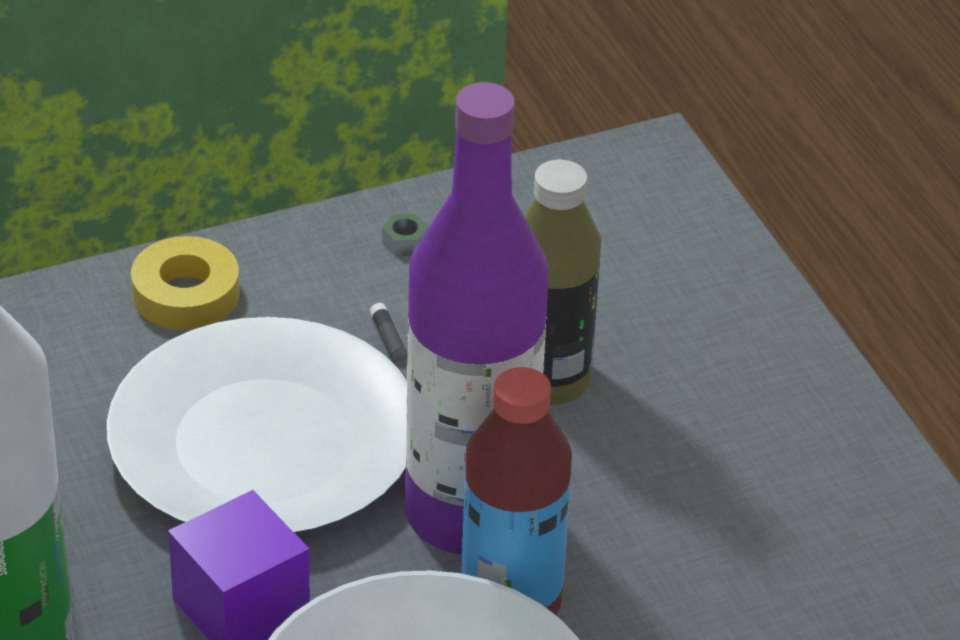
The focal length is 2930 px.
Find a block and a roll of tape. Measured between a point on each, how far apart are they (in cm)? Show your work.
Block: pixel (238, 570), depth ≈ 159.5 cm
Roll of tape: pixel (190, 300), depth ≈ 181.2 cm
Gap across the image ≈ 15.6 cm
Depth gap = 181.2 − 159.5 = 21.7 cm
Straight-line distance = √(gap across the image² + depth gap²) = √(15.6² + 21.7²) = 26.7 cm
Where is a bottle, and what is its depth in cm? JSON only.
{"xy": [568, 275], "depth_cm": 171.0}
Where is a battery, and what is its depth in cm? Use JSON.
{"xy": [388, 332], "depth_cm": 180.8}
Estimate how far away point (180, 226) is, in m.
2.31
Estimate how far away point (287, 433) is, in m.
1.75
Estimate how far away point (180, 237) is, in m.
1.86
